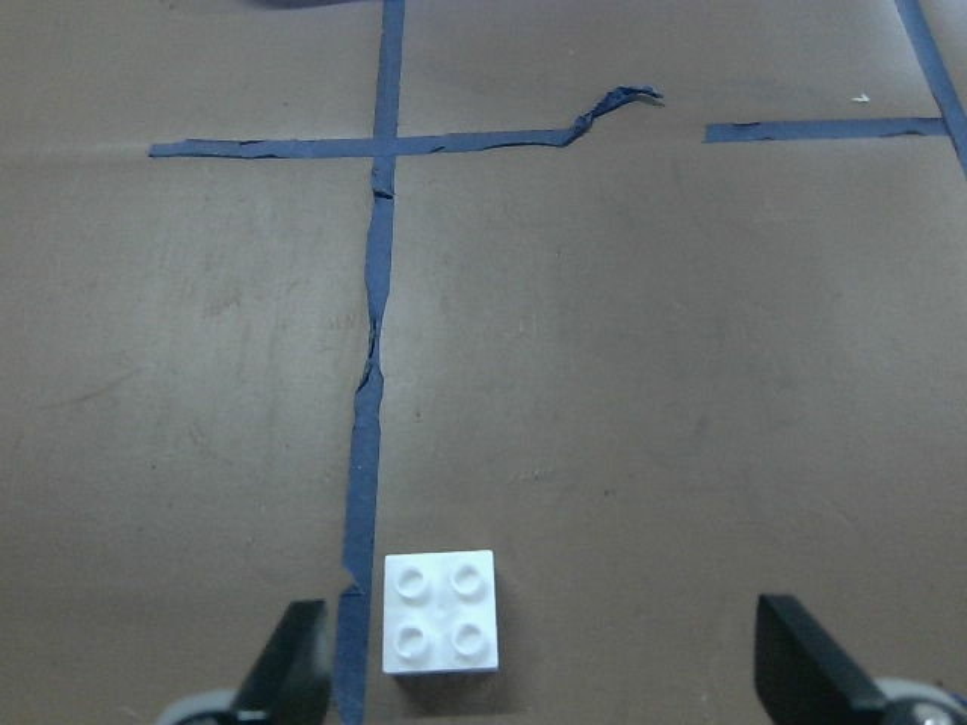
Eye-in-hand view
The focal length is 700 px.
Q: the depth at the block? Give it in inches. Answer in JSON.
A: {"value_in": 7.8}
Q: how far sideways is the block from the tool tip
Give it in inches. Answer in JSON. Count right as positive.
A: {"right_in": -1.0}
